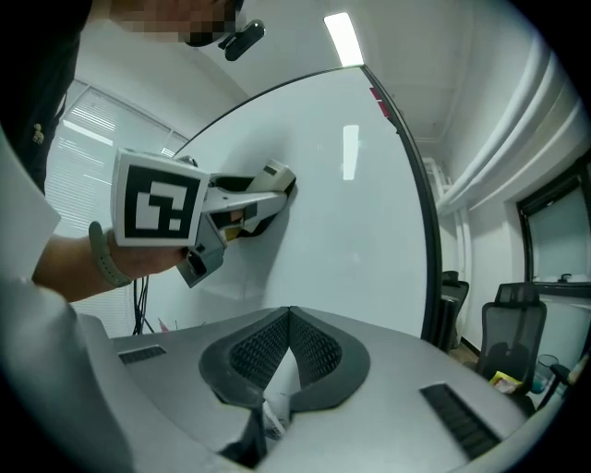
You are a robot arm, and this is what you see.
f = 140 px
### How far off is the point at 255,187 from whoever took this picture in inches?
about 7.6 inches

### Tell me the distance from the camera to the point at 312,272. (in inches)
about 6.9 inches

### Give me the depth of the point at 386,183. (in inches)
about 6.1 inches

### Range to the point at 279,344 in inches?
about 3.4 inches

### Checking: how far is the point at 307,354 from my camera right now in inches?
about 3.0 inches

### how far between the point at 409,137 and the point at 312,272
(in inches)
about 9.5 inches

